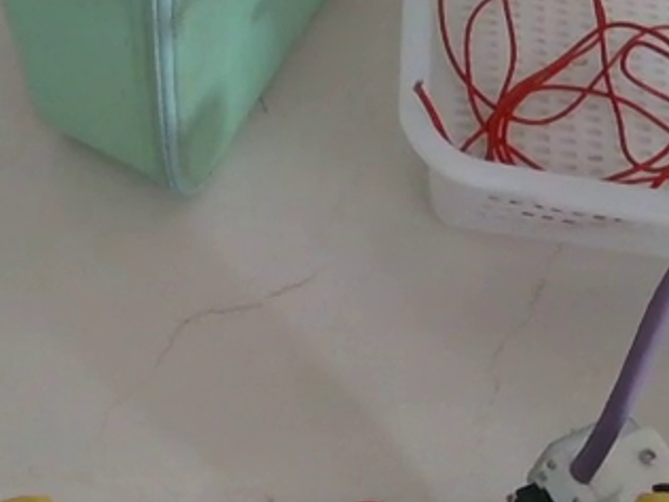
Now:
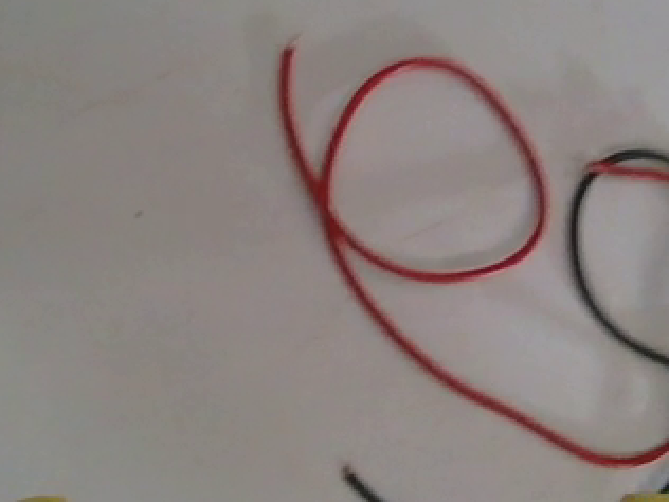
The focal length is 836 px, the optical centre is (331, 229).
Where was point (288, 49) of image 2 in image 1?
out of view
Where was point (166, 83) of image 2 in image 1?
out of view
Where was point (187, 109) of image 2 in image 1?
out of view
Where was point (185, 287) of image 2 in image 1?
out of view
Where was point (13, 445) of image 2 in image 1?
out of view
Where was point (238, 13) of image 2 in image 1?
[229, 491]
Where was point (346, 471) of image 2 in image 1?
out of view
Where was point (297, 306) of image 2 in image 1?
out of view
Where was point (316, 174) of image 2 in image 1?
out of view
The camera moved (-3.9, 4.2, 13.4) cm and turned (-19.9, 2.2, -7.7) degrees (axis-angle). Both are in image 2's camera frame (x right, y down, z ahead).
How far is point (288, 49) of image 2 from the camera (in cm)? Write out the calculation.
Same point in image 1: out of view, so can't triangulate
Estimated depth ≈ 25.6 cm
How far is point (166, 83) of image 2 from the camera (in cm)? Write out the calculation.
Same point in image 1: out of view, so can't triangulate
Estimated depth ≈ 24.7 cm
